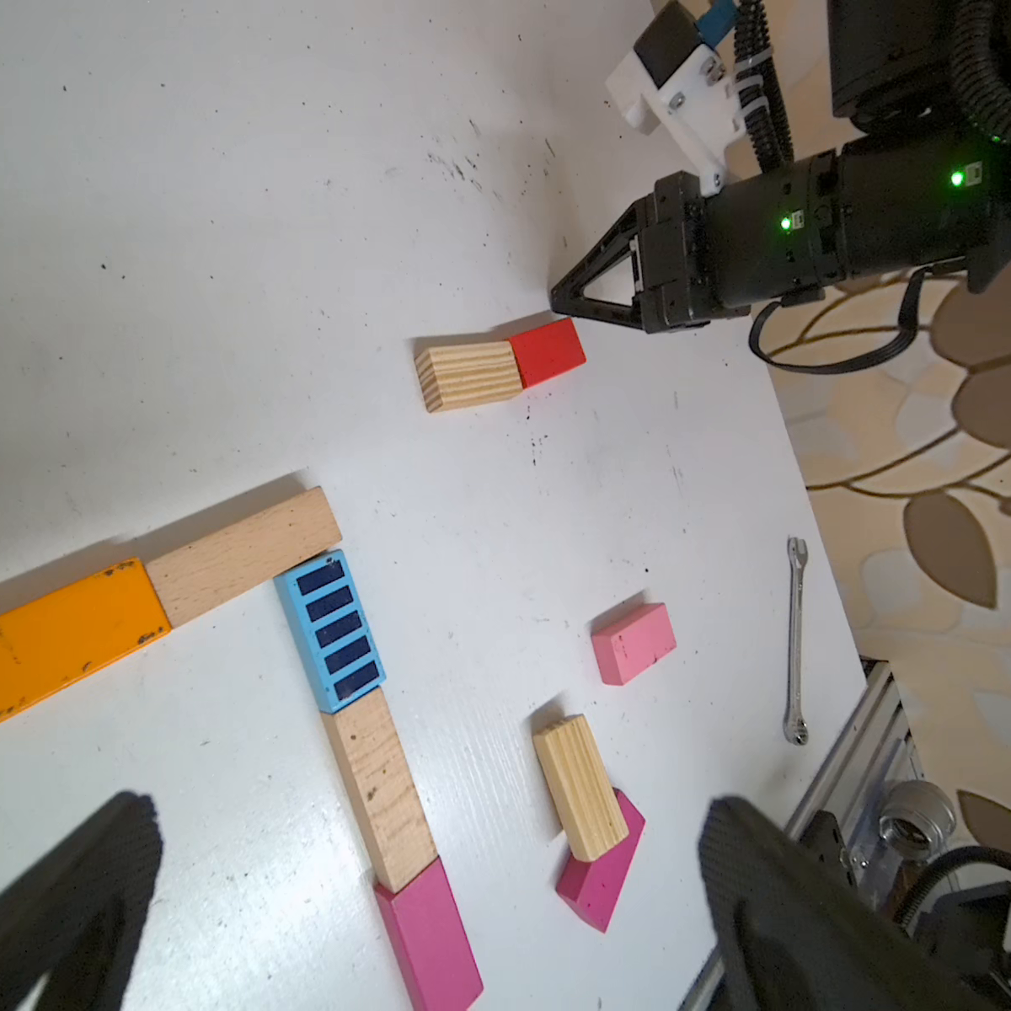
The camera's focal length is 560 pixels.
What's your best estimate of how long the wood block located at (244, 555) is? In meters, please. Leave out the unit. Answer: 0.073
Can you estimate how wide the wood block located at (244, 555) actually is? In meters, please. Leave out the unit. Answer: 0.025
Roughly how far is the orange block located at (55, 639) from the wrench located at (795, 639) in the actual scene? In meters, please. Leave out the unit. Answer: 0.522
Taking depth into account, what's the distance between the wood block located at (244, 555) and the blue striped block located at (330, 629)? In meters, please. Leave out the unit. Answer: 0.045
